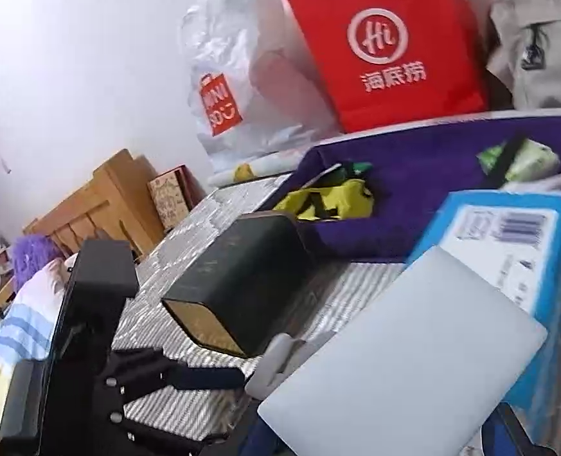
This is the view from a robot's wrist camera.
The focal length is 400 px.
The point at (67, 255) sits 176.8 centimeters from the camera.
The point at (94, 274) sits 15.9 centimeters from the camera.
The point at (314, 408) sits 9.8 centimeters from the camera.
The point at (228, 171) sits 71.3 centimeters from the camera.
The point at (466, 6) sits 45.7 centimeters from the camera.
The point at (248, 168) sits 67.3 centimeters from the camera.
